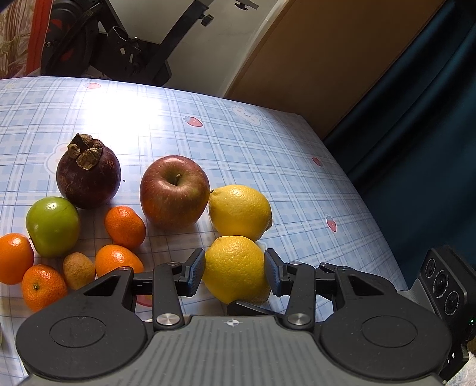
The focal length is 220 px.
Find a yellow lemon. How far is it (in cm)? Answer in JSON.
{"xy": [236, 268], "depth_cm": 14.8}
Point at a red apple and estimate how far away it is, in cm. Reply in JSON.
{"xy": [175, 190], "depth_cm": 16.8}
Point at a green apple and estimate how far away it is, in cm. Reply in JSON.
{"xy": [52, 225], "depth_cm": 11.1}
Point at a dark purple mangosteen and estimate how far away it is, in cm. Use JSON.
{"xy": [89, 170], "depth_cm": 14.0}
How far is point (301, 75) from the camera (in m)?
0.497
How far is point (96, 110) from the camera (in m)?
0.239
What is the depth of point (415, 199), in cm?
40.0
